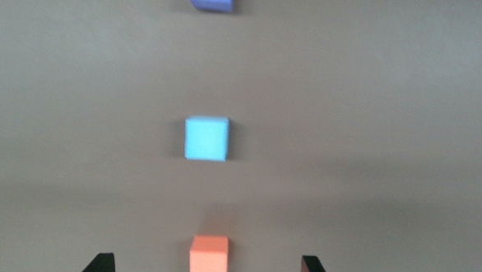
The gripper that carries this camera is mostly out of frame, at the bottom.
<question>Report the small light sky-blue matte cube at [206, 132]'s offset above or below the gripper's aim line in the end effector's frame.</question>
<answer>4.4 cm up</answer>
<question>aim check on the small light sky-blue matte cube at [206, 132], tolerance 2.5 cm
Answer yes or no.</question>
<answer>no</answer>
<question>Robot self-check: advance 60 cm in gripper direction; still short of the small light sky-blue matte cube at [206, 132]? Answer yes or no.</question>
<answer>no</answer>
